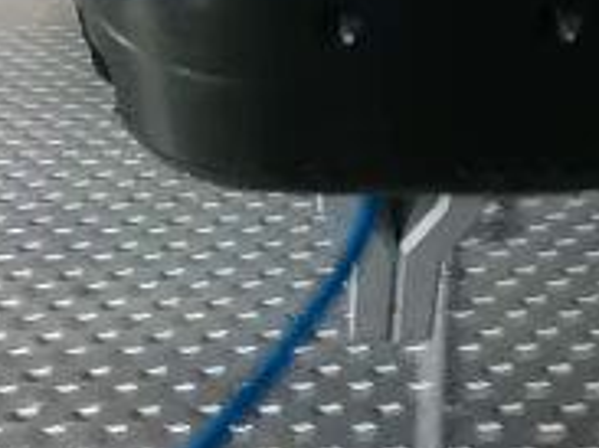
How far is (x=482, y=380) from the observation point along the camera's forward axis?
13.26 inches

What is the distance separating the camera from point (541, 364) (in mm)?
343

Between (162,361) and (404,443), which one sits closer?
(404,443)

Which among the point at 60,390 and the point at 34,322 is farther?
the point at 34,322

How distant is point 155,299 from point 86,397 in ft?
0.188

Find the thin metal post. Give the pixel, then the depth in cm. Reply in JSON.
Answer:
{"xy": [427, 416], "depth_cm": 25.6}

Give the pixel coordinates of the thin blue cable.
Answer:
(237, 410)

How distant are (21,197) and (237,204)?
0.098 meters

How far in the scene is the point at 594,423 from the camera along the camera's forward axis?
31.8cm

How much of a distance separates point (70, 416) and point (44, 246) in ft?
0.345

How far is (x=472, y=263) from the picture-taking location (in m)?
0.398

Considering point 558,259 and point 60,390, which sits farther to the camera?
point 558,259

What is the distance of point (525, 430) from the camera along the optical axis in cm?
31.5

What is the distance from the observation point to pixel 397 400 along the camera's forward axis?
329 millimetres

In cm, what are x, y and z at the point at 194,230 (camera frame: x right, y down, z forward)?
(-4.4, 0.3, 42.3)

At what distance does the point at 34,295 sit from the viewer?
390 millimetres

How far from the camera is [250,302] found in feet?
1.239

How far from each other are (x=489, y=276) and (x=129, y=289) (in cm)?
14.1

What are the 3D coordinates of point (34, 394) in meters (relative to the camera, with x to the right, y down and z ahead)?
(-0.090, 0.058, 0.337)
